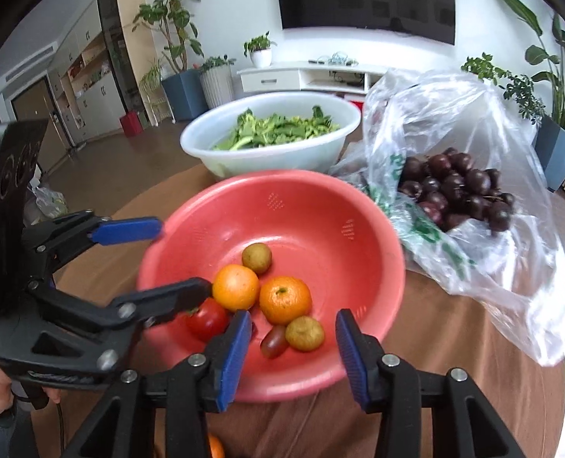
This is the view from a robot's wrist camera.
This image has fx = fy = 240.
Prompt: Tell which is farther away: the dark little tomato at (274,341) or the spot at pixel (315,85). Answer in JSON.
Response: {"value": "spot at pixel (315,85)"}

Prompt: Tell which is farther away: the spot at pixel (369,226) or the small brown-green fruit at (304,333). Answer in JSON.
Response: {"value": "spot at pixel (369,226)"}

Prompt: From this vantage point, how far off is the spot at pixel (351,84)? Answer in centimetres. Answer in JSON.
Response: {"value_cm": 161.4}

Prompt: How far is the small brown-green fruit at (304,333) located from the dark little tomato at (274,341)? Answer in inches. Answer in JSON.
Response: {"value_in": 0.9}

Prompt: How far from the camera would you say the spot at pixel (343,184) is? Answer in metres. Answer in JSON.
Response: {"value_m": 0.204}

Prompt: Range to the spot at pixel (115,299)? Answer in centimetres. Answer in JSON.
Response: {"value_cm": 8.3}

